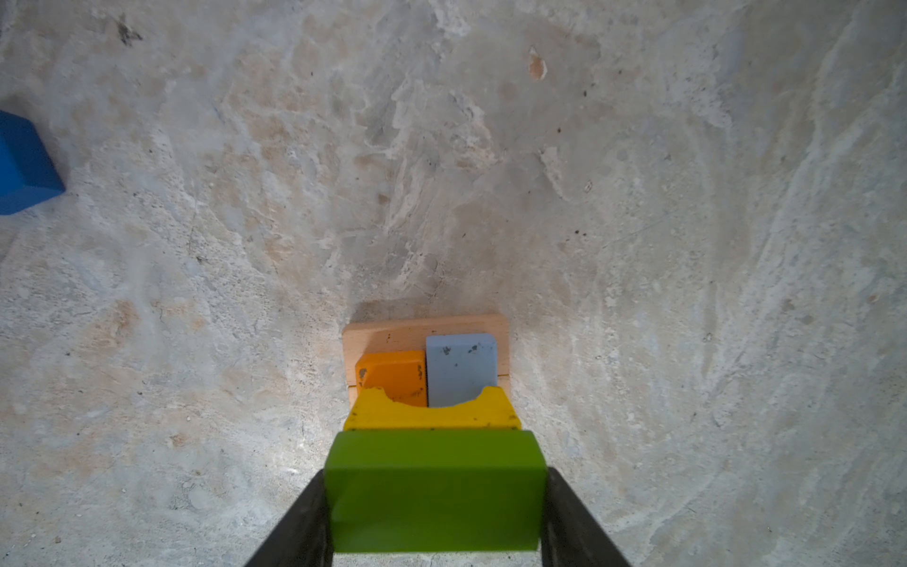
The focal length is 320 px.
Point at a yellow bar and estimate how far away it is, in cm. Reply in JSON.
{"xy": [432, 416], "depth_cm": 10.8}
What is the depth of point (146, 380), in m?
0.157
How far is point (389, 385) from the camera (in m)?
0.131
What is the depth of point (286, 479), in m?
0.167
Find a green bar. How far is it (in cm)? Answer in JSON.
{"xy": [434, 496], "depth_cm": 8.7}
